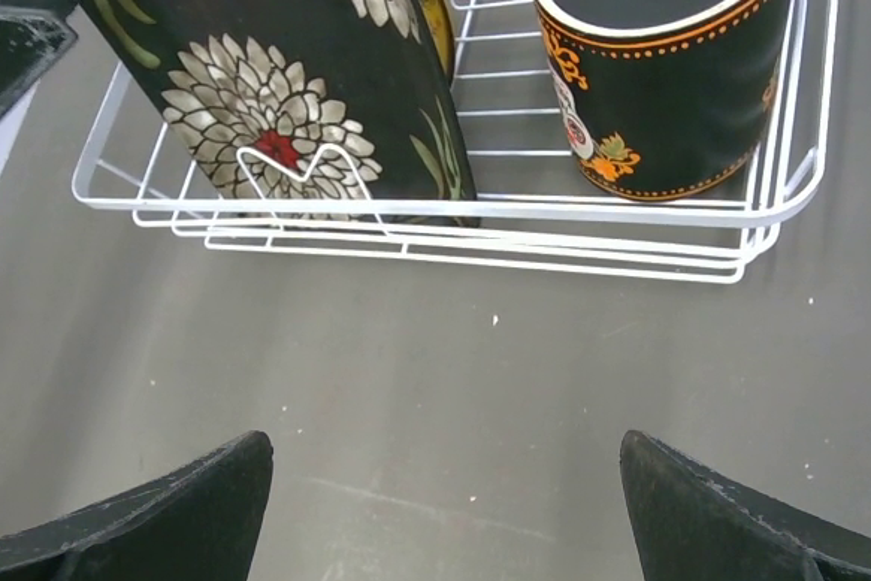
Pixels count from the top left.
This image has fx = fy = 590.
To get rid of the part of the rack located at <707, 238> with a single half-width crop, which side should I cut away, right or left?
right

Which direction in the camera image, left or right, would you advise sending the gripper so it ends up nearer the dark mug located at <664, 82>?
right

